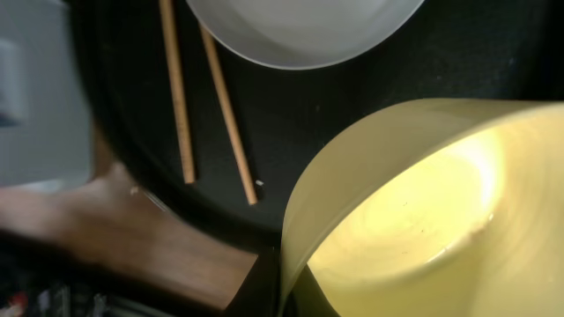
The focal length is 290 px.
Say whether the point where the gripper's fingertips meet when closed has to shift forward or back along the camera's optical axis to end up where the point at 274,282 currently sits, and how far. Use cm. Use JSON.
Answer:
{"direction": "back", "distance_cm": 2.5}

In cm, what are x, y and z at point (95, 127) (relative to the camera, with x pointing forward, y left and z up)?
(28.1, 18.2, 3.0)

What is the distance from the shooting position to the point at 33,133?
231 mm

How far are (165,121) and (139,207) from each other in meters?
0.098

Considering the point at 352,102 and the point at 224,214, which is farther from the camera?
the point at 224,214

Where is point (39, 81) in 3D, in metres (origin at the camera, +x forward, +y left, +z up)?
(0.227, 0.193, 0.061)

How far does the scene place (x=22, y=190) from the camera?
0.325 m

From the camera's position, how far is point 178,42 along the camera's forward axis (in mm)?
239

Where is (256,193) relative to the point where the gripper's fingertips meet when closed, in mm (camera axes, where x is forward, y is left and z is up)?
(157, 20, 4)

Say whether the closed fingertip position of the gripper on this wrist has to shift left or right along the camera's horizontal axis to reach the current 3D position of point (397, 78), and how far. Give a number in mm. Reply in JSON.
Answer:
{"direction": "right", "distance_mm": 86}

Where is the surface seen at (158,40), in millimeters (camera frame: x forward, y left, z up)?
(243, 104, 101)

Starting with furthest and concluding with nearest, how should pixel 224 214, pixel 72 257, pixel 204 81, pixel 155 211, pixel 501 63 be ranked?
pixel 72 257 → pixel 155 211 → pixel 224 214 → pixel 204 81 → pixel 501 63

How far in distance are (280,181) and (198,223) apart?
8.5 centimetres

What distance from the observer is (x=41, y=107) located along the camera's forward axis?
0.233m

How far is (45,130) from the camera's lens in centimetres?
23.9

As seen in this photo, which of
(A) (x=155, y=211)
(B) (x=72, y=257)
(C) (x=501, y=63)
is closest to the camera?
(C) (x=501, y=63)

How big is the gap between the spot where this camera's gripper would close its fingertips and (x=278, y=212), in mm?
156

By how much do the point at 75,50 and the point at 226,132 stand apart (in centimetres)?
14.9

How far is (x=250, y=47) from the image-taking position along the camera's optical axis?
214 millimetres

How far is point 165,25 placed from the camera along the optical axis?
23.7cm

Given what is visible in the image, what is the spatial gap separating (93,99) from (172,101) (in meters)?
0.072

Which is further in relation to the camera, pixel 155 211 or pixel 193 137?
pixel 155 211

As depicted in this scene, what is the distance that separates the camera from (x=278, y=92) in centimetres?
22.8

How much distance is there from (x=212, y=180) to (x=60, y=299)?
230 millimetres

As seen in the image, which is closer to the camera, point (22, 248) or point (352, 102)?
point (352, 102)

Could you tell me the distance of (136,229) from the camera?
0.977 feet

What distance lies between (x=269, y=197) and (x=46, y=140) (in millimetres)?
197
